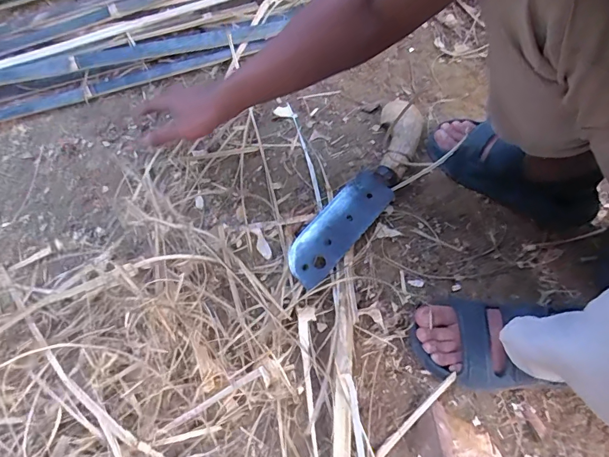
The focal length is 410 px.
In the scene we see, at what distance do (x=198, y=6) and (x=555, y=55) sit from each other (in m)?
0.735

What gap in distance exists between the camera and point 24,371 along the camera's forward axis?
531mm

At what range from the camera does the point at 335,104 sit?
75.6 cm

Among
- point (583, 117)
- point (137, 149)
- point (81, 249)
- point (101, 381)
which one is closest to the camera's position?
point (583, 117)

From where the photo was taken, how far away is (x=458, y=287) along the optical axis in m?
0.606

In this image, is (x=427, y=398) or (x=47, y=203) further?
(x=47, y=203)

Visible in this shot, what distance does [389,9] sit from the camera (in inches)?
15.96

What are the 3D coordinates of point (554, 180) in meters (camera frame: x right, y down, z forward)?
(0.359, -0.069, 0.588)

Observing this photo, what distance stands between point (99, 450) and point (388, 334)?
394 mm

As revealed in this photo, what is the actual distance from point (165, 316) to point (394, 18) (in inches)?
16.86

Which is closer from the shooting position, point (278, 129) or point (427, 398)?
point (427, 398)

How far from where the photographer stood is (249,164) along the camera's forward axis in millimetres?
696

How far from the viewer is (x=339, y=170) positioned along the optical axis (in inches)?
27.17

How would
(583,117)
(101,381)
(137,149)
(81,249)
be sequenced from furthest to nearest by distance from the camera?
1. (137,149)
2. (81,249)
3. (101,381)
4. (583,117)

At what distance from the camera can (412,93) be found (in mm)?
765

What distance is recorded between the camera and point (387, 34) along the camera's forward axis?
1.447ft

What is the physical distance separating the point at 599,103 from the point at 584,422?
431mm

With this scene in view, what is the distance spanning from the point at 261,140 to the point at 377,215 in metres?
0.240

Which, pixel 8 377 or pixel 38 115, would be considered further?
pixel 38 115

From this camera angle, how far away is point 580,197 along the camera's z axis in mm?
595

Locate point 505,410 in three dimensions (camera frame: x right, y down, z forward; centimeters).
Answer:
(26.7, 24.1, 54.3)

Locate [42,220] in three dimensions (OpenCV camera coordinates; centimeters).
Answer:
(-41.9, -1.2, 65.4)

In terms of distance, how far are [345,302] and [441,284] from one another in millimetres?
152
